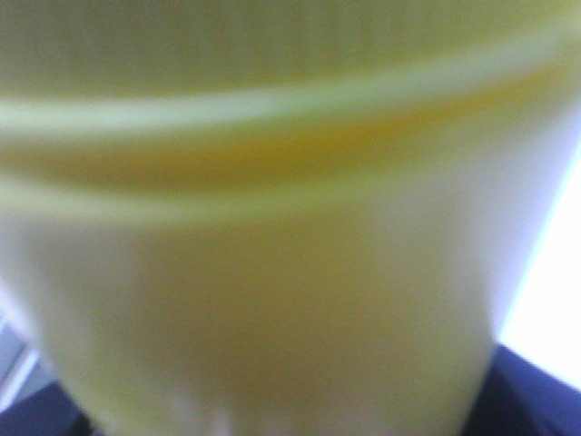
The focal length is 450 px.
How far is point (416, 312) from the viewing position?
0.226 meters

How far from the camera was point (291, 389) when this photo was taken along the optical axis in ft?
0.554

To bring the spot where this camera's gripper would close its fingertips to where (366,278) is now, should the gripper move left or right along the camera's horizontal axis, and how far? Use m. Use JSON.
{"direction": "right", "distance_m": 0.038}

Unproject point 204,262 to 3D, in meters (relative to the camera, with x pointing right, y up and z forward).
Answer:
(-0.045, -0.030, 0.241)

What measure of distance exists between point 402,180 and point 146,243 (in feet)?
0.498

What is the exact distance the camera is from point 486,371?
84 millimetres

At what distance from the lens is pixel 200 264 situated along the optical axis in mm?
240

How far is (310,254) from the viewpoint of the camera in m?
0.241

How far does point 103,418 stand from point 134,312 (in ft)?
0.190

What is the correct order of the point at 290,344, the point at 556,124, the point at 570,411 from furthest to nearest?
the point at 556,124 → the point at 290,344 → the point at 570,411

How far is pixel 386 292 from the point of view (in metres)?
0.232

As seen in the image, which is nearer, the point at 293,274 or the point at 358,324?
the point at 358,324

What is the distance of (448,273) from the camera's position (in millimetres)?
243

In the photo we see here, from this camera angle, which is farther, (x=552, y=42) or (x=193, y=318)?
(x=552, y=42)

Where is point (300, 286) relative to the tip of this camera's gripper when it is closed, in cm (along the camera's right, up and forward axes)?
(0.4, -0.9, 11.3)

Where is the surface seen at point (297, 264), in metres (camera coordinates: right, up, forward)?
(0.005, -0.030, 0.237)

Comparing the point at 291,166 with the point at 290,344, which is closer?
the point at 290,344

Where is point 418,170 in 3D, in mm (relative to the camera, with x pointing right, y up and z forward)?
(78, 22, 269)

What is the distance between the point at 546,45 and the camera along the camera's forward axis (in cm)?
32.6

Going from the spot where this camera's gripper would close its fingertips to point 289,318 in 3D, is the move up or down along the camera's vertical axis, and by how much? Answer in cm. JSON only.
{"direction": "down", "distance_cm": 2.1}

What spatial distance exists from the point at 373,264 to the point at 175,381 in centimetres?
11.4

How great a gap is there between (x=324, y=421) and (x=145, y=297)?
12.6cm

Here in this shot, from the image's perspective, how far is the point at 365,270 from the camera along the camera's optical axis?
0.238 metres

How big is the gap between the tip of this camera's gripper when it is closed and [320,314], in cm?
10.3

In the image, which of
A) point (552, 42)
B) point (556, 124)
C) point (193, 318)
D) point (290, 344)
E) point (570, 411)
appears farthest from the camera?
point (552, 42)

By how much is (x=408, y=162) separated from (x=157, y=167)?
15.6 centimetres

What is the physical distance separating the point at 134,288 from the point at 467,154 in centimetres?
20.9
